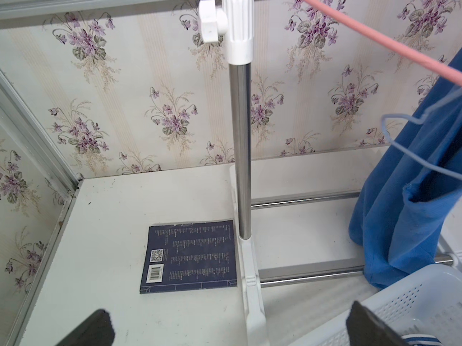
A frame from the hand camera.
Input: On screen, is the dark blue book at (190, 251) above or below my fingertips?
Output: above
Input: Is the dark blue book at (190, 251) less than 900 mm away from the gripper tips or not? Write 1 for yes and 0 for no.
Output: 1
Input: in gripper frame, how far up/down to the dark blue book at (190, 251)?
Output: down by 250 mm
